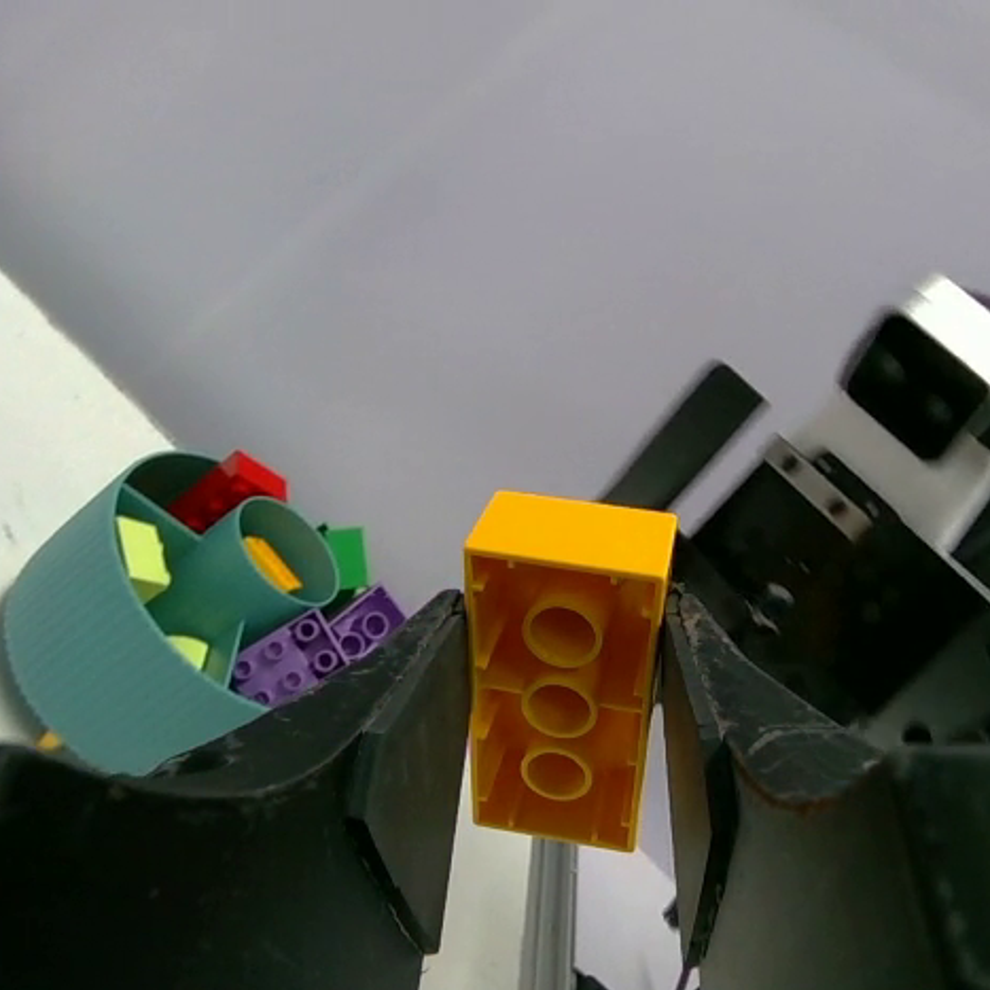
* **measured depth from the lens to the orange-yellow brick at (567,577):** 13 centimetres
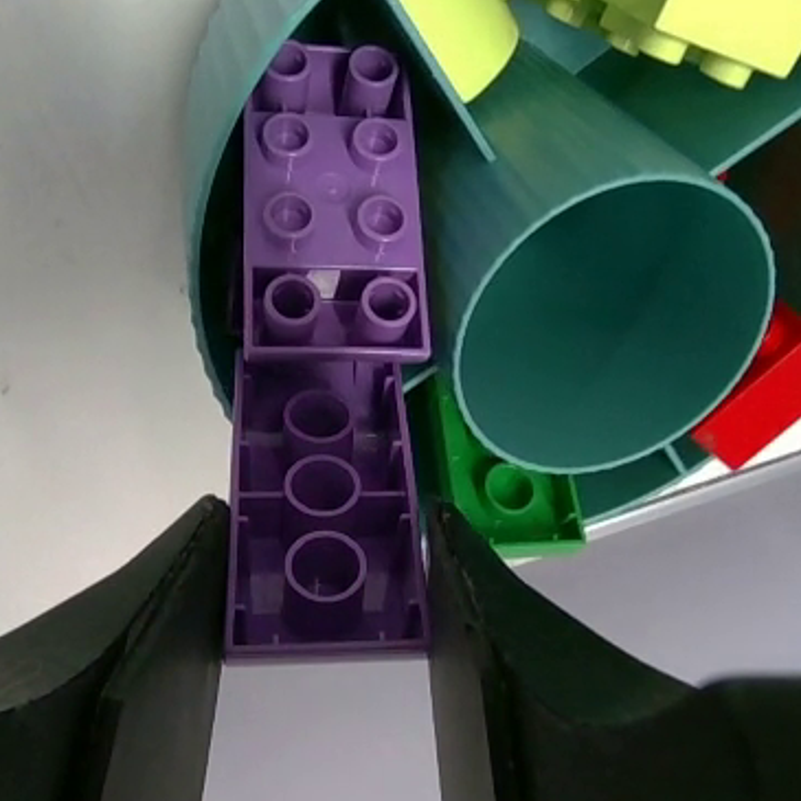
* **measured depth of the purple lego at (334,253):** 15 centimetres
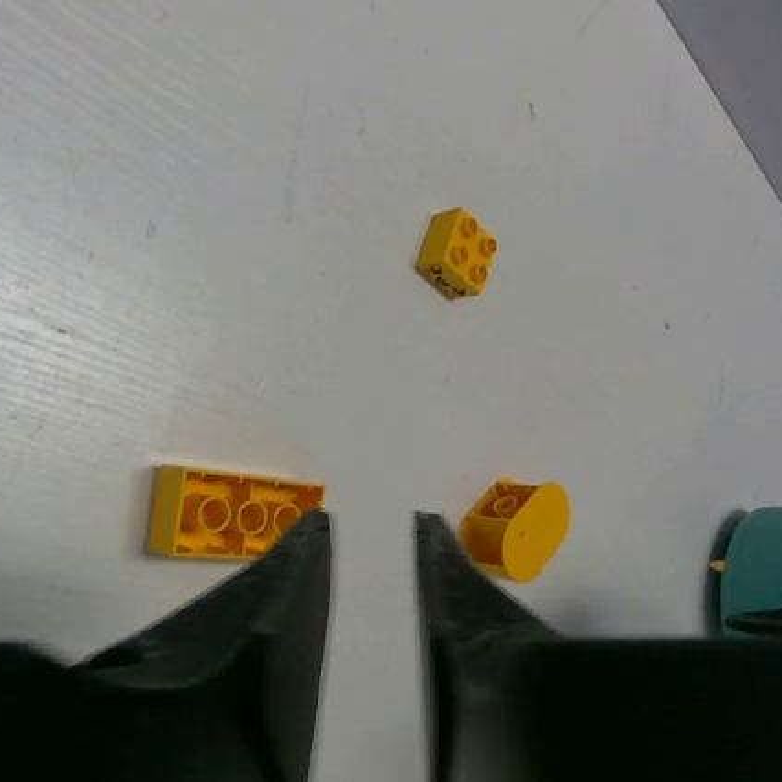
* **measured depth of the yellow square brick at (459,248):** 35 centimetres
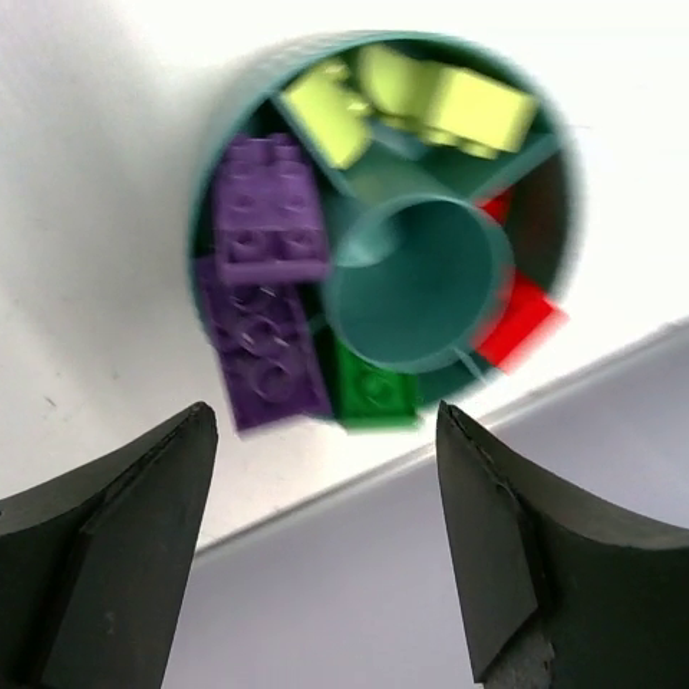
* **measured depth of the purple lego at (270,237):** 17 centimetres
